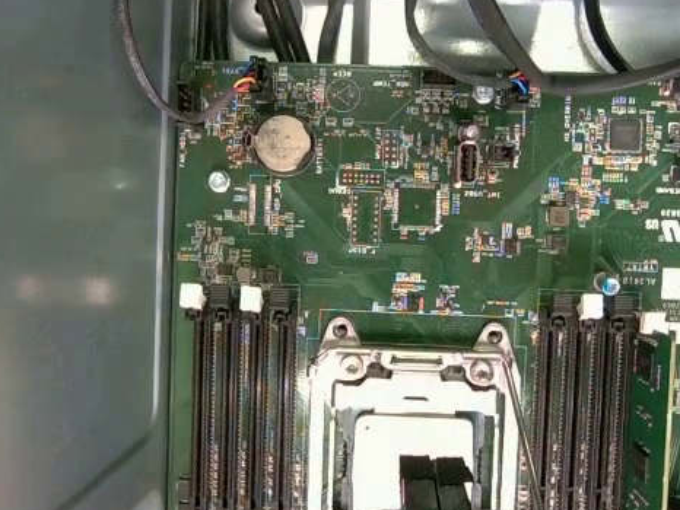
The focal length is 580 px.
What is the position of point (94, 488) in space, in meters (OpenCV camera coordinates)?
(-0.071, 0.068, 0.174)

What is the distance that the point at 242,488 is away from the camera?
0.22 metres

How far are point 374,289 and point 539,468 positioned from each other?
0.289ft

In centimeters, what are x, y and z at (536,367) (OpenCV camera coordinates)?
(7.1, 4.1, 20.4)

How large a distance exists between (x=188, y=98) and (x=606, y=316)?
6.46 inches

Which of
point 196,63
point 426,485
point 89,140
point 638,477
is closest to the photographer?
point 426,485

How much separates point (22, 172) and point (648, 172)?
7.59 inches

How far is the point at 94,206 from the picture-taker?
0.17 metres

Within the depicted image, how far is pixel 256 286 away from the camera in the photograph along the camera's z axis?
0.694ft

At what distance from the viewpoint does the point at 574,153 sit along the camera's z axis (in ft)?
0.66

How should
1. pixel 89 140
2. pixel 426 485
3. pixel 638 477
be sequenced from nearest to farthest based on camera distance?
pixel 426 485 → pixel 89 140 → pixel 638 477

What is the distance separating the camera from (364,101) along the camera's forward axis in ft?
0.68

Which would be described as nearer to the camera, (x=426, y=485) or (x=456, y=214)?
(x=426, y=485)

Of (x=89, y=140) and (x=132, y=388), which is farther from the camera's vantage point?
(x=132, y=388)

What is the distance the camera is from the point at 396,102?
0.21 metres

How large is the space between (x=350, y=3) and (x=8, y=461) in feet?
0.60

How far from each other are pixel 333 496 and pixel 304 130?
0.13 m

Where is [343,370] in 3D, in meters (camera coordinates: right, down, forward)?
(0.002, 0.041, 0.206)

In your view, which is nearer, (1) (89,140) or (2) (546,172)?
(1) (89,140)

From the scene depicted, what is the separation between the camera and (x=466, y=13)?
21.4 cm

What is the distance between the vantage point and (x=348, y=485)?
211 millimetres

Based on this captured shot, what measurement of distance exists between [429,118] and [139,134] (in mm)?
98

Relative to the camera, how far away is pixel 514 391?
0.645ft
